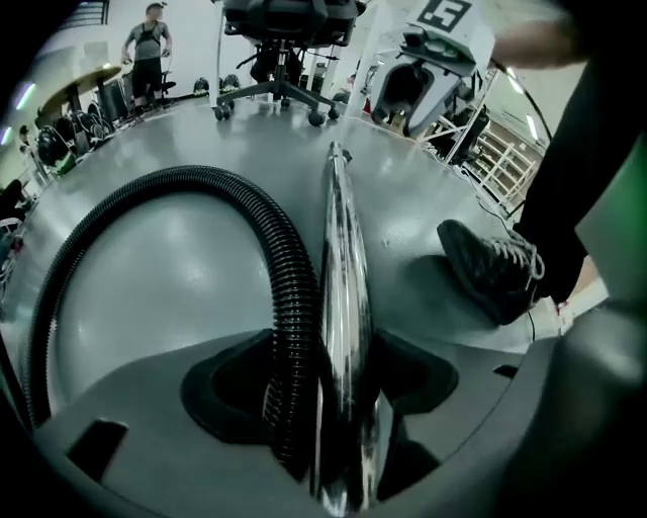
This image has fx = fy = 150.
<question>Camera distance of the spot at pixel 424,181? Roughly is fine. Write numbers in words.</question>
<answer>Four hundred eleven millimetres</answer>
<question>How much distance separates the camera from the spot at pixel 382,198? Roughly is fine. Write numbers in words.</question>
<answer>Two hundred sixty-seven millimetres</answer>
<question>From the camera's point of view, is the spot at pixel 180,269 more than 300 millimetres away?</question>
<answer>Nope</answer>
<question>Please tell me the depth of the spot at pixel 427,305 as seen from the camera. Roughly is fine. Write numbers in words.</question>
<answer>One hundred fifty-nine millimetres</answer>
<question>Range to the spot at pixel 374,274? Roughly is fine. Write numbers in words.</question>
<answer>One hundred sixty-seven millimetres</answer>
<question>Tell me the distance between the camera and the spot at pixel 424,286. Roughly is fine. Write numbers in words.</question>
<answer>One hundred seventy-three millimetres</answer>
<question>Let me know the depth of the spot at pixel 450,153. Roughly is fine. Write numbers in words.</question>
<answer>One thousand three hundred eight millimetres</answer>
